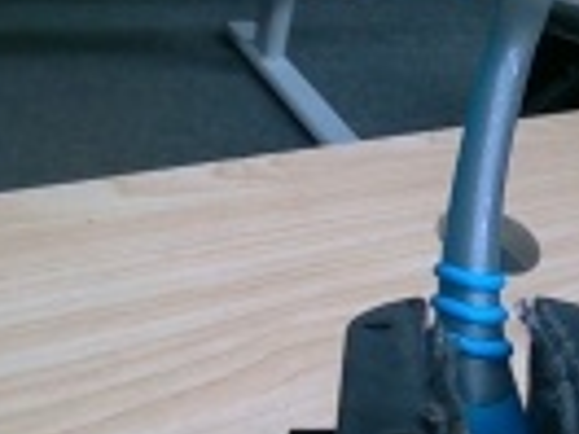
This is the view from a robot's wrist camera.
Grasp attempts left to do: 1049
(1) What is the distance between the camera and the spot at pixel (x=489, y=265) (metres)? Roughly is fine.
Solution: 0.1
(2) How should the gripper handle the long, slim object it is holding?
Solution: Keep a firm but gentle grip near its lower end so it doesn't slip or twist.
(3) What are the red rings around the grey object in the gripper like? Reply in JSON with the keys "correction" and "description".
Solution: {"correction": "The rings are blue, not red.", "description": "They are raised bands wrapped around the grey object, one above another."}
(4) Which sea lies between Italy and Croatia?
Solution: The Adriatic Sea lies between Italy and Croatia.
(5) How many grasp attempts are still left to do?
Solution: 1049 grasp attempts
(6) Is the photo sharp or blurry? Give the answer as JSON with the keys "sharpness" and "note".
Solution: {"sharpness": "blurry", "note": "The picture is soft and low in detail, with fuzzy edges."}
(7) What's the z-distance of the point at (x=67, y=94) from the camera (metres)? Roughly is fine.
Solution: 1.7
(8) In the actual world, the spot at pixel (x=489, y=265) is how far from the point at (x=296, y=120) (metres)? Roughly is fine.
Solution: 1.7
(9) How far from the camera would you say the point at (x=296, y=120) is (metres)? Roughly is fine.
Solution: 1.8
